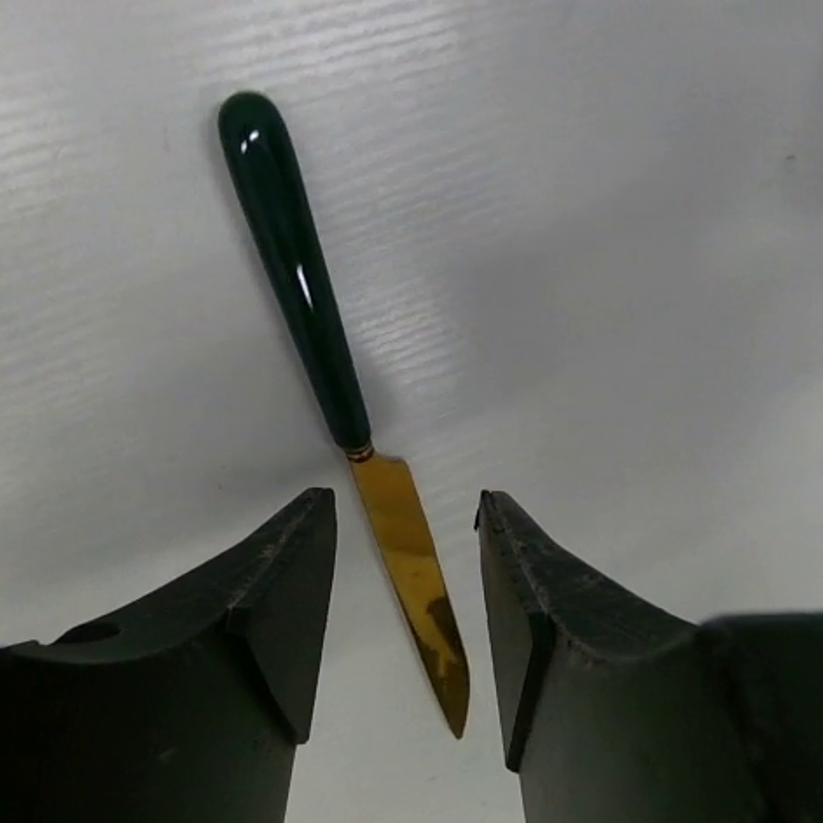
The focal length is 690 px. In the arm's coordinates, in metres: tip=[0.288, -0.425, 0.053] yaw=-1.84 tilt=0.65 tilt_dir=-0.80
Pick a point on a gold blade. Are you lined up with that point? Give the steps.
Gold blade: pixel (383, 479)
Spot straight below the gripper: (365, 453)
Error right in the image ≈ 0.005 m
Error up in the image ≈ -0.009 m
Image right, in the arm's axes = (cos(yaw), sin(yaw)) = (cos(-1.84), sin(-1.84)) = (-0.266, -0.964)
Image up, in the arm's axes = (-sin(yaw), cos(yaw)) = (0.964, -0.266)
Move = error right × image right + error up × image up = 0.005 × (-0.266, -0.964) + (-0.009) × (0.964, -0.266) = (-0.010, -0.002) m
Goal = tip + move = (0.288, -0.425) + (-0.010, -0.002) = (0.278, -0.427) m
Length of the move = √((-0.010)² + (-0.002)²) = 0.010 m
Lined up (within 0.02 m)? 0.010 < 0.02, so yes
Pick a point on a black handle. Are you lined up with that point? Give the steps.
Black handle: pixel (262, 165)
Spot straight below the gripper: (365, 453)
Error right in the image ≈ -0.021 m
Error up in the image ≈ 0.070 m
Image right, in the arm's axes = (cos(yaw), sin(yaw)) = (cos(-1.84), sin(-1.84)) = (-0.266, -0.964)
Image up, in the arm's axes = (-sin(yaw), cos(yaw)) = (0.964, -0.266)
Move = error right × image right + error up × image up = -0.021 × (-0.266, -0.964) + 0.070 × (0.964, -0.266) = (0.073, 0.002) m
Goal = tip + move = (0.288, -0.425) + (0.073, 0.002) = (0.361, -0.423) m
Length of the move = √(0.073² + 0.002²) = 0.073 m
Lined up (within 0.02 m)? 0.073 ≥ 0.02, so no
